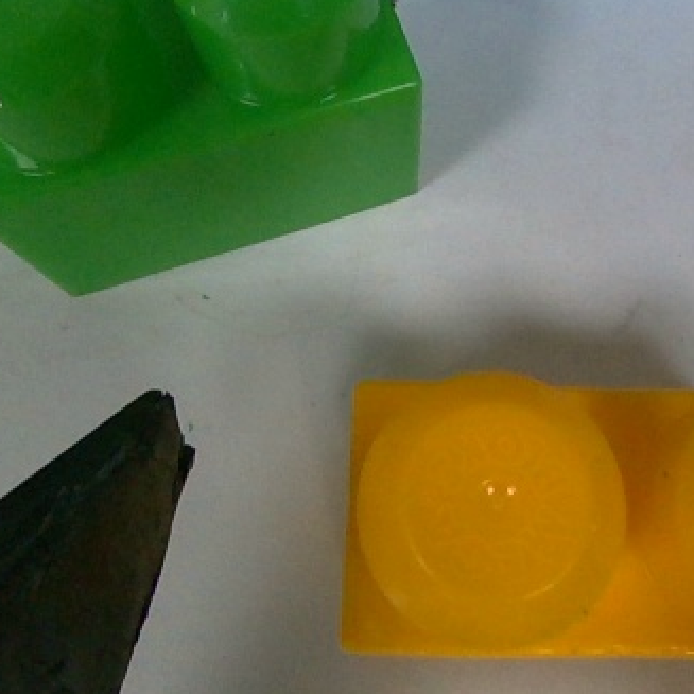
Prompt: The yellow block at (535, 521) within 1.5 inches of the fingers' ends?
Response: yes

